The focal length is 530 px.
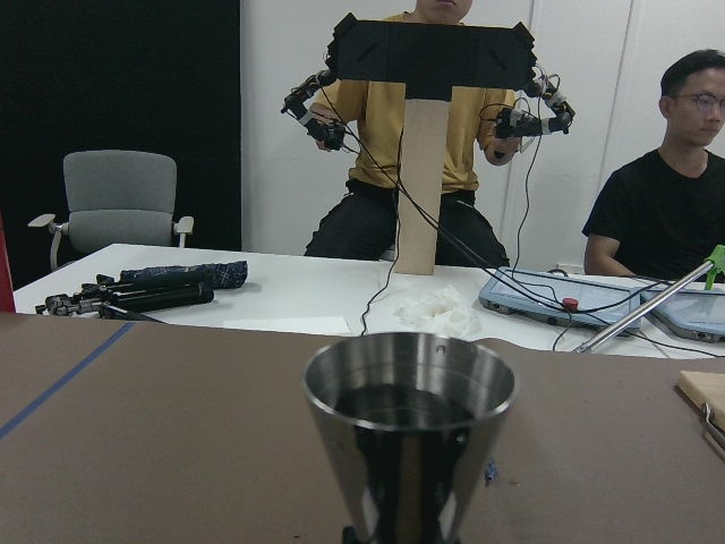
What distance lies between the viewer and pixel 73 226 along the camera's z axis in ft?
7.093

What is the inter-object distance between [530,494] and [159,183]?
7.051 feet

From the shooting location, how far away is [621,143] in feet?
7.838

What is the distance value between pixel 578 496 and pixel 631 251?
1441 mm

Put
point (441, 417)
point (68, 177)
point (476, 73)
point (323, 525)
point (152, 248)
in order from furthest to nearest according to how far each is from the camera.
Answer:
point (68, 177) > point (152, 248) > point (476, 73) > point (323, 525) > point (441, 417)

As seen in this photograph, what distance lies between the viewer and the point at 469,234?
1.506 m

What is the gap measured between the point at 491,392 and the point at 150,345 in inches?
21.77

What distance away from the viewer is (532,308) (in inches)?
39.40

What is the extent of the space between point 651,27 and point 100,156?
2.377m

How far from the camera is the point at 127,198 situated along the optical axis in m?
2.214

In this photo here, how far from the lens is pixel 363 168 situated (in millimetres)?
1662

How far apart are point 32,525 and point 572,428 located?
0.438 metres

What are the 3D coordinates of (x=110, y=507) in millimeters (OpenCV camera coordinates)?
(-176, 162, 366)

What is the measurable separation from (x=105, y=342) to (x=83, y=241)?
71.61 inches

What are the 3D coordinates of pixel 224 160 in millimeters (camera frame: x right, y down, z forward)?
(-604, -500, 2302)

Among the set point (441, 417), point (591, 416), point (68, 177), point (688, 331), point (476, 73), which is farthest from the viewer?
point (68, 177)

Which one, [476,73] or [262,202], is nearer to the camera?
[476,73]

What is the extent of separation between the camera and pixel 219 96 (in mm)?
2224

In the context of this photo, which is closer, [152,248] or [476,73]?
[476,73]

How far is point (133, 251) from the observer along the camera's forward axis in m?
1.287

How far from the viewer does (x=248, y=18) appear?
7.360 ft

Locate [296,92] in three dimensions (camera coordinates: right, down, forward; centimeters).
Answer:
(-16.7, -45.7, 131.8)
